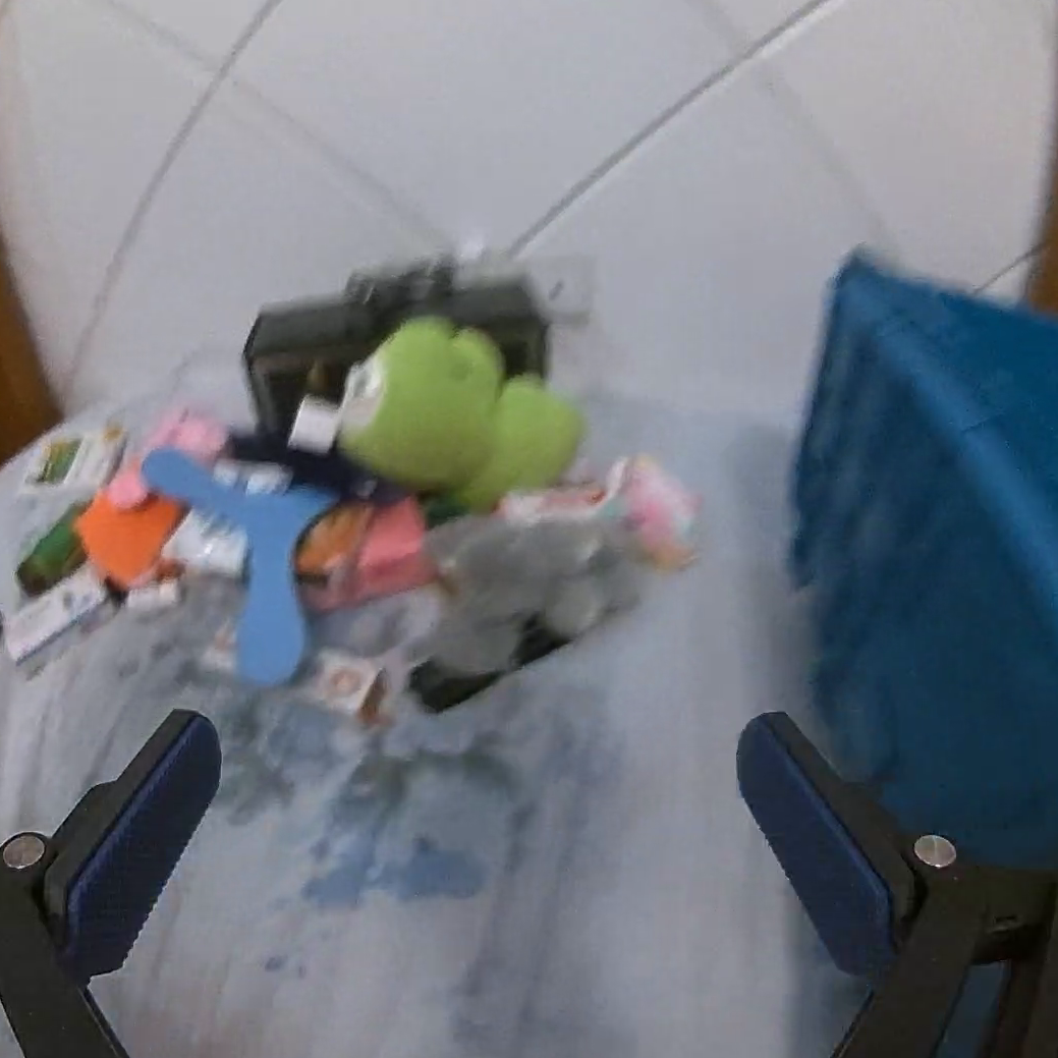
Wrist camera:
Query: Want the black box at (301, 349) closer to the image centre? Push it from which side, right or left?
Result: left
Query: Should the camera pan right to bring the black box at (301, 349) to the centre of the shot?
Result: no
